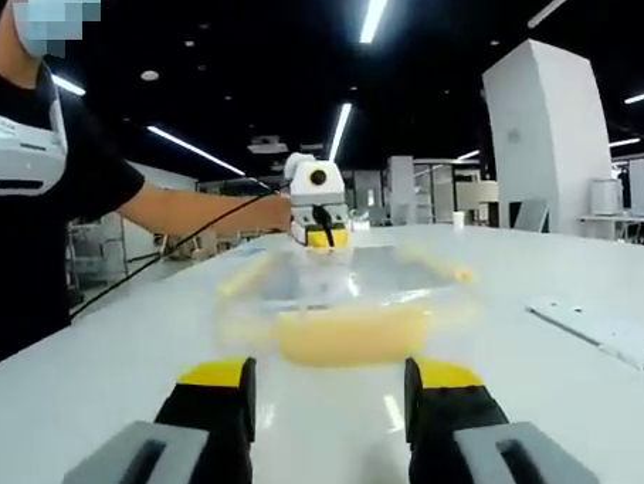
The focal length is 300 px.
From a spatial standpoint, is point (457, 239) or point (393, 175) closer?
point (457, 239)

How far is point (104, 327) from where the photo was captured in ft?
0.971

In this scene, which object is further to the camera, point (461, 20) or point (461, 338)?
point (461, 20)

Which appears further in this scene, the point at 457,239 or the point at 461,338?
the point at 457,239

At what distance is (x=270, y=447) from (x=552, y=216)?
301.8 cm

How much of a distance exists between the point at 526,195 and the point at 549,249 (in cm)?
254.3

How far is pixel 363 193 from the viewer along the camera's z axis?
582.4cm

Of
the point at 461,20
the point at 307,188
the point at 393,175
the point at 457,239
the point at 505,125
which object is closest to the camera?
the point at 307,188

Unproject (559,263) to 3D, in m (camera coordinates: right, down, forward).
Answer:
(0.463, 0.047, 0.449)

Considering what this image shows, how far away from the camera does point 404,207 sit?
223.14 inches

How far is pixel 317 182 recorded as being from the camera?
0.422 metres

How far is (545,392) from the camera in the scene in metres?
0.135

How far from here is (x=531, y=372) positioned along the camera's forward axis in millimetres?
162

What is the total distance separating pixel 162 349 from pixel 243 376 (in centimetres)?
21.5

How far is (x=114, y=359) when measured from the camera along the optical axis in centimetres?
21.7

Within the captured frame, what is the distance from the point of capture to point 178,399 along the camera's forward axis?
7.5 centimetres

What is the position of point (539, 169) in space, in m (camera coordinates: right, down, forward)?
(2.138, -0.695, 2.314)

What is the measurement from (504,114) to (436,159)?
2822 mm

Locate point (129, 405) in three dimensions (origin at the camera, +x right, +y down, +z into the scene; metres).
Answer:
(-0.136, 0.116, 0.155)

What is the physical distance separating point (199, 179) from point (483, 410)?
6.949m

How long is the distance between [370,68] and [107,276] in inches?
207.87

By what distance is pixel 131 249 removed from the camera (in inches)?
191.98

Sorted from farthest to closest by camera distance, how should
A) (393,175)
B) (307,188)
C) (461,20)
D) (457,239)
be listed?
1. (393,175)
2. (461,20)
3. (457,239)
4. (307,188)
